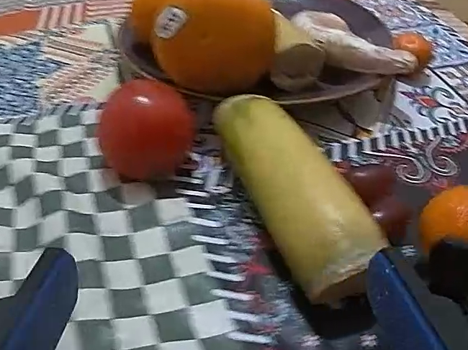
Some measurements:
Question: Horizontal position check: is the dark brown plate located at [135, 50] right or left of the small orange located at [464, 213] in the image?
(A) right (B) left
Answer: (B)

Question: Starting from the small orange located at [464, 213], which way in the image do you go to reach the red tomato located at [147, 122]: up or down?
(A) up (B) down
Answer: (A)

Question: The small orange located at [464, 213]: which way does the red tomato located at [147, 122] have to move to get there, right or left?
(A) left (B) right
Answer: (B)

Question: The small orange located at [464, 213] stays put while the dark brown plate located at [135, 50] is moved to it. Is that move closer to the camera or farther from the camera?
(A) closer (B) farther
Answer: (A)

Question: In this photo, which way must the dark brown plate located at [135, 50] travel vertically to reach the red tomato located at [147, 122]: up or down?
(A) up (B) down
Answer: (B)

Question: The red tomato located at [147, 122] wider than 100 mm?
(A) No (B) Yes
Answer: (A)

